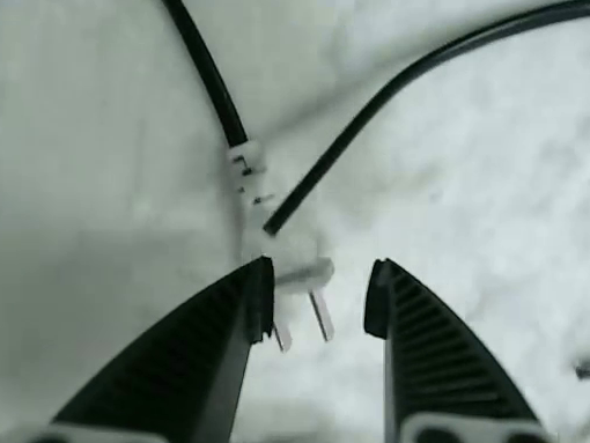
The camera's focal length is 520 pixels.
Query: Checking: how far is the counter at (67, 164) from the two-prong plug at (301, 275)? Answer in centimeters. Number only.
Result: 6.8
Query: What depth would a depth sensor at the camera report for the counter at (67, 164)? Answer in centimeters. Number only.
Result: 13.8
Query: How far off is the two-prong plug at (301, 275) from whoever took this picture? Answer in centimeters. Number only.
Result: 13.7
